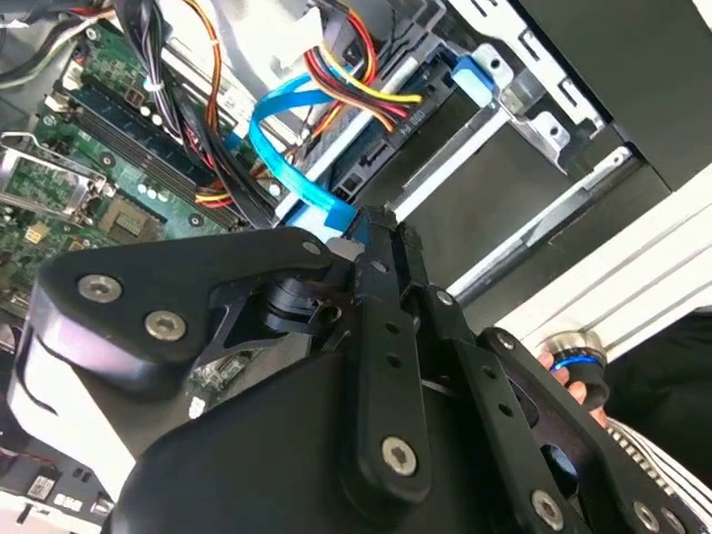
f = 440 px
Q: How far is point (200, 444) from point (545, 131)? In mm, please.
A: ~164 millimetres
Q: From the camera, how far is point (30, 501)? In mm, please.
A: ~295 millimetres
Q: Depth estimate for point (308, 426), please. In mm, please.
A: ~69 millimetres
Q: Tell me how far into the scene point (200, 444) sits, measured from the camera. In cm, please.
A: ~5.8 centimetres
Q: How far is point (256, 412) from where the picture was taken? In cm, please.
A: ~6.7 centimetres
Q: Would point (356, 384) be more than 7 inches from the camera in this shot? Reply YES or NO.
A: NO
